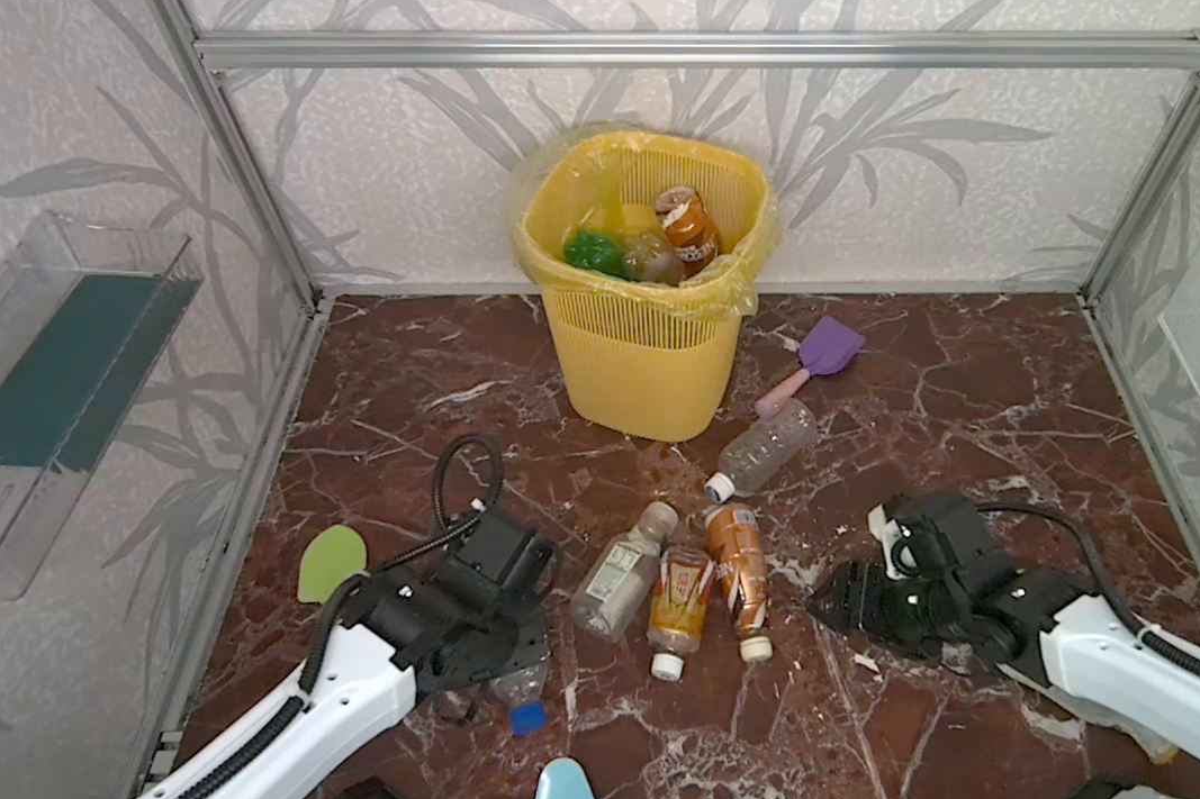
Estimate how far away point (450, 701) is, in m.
0.859
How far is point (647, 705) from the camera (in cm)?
85.6
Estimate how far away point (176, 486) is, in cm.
96.7
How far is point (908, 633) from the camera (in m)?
0.743
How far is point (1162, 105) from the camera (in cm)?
105.4
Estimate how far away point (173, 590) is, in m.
0.953
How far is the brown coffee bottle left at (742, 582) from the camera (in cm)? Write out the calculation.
Opposite edges: (730, 503), (754, 662)
Actual size: about 16.9 cm
Apparent size = sqrt((754 - 730)^2 + (662 - 503)^2) = 161 px
Focal length: about 830 px
Depth = focal length * actual size / apparent size = 830 * 16.9 / 161 = 87.1 cm
